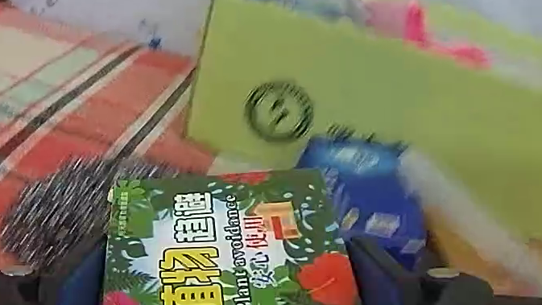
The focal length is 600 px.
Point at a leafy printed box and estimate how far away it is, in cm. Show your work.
Location: (231, 275)
Opposite edges: (102, 293), (354, 277)
Apparent span = √((354 - 102)² + (293 - 277)²) = 253 px
Physical span ≈ 5.6 cm
Depth = focal length · physical span / apparent span = 600 · 5.6 / 253 = 13.3 cm
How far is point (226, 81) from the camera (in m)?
0.313
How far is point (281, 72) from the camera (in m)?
0.305
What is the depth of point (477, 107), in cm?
29.1
